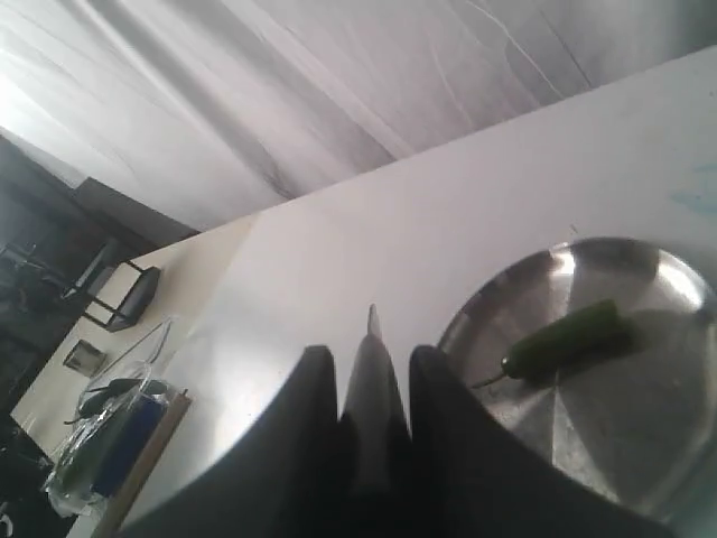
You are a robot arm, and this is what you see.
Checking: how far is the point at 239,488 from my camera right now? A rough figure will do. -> 0.07 metres
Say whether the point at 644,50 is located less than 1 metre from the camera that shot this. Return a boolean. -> true
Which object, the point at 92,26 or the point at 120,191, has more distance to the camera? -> the point at 120,191
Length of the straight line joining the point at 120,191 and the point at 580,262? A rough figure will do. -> 1.97 metres
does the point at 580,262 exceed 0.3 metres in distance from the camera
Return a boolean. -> true
